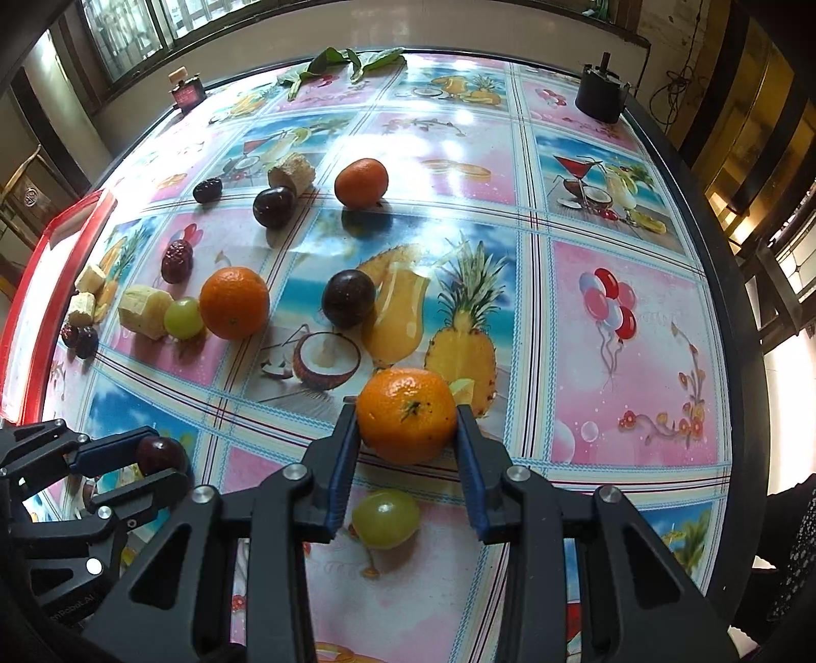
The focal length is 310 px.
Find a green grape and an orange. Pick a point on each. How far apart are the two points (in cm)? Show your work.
Green grape: at (386, 516), depth ≈ 10.0 cm
Orange: at (406, 408), depth ≈ 10.1 cm
Difference across the image ≈ 4.2 cm
Depth difference = 10.1 - 10.0 = 0.1 cm
Straight-line distance = √(difference across the image² + depth difference²) = √(4.2² + 0.1²) = 4.2 cm
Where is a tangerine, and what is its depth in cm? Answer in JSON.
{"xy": [361, 182], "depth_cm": 16.5}
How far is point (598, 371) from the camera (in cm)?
13.5
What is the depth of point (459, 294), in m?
0.157
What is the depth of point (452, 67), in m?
0.298
